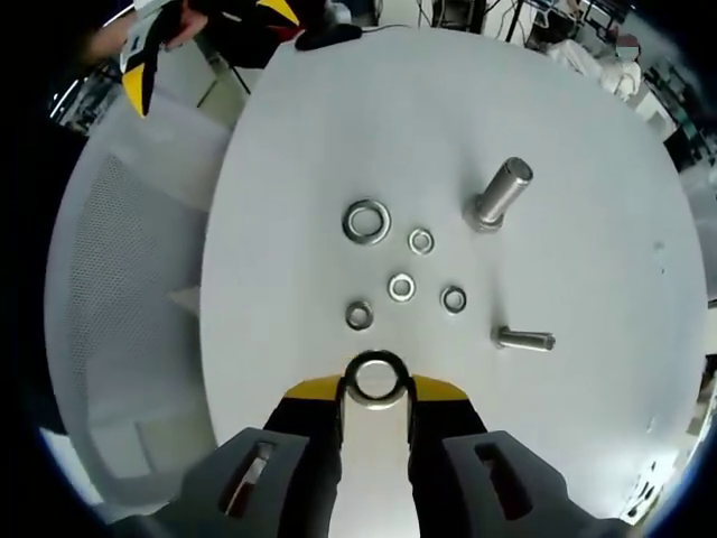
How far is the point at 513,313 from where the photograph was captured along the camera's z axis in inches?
5.81

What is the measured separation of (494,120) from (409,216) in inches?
6.15

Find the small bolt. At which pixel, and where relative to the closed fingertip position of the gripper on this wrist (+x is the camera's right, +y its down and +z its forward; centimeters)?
[525,337], offset (8.6, -2.6, -1.6)

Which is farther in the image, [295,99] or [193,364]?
[295,99]

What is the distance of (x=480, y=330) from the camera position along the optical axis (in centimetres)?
14.8

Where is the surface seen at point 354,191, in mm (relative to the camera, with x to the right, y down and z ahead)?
(-9, -64, 176)

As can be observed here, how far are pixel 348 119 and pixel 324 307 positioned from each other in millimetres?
175

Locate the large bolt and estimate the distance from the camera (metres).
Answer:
[499,194], 0.119 metres

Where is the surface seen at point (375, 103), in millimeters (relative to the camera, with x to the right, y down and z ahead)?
(9, -172, 196)

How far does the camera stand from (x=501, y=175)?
10.9 centimetres

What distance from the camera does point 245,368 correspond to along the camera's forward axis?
156 mm

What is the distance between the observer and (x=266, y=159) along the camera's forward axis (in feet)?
0.632

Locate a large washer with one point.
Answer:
(375, 378)

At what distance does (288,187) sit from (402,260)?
0.367 feet

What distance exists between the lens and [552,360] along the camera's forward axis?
0.136 m

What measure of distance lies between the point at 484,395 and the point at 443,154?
193 mm

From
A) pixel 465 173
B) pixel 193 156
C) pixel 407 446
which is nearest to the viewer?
pixel 407 446

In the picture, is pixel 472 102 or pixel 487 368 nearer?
pixel 487 368

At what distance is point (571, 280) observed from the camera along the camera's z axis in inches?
5.76

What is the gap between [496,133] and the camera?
0.588 ft
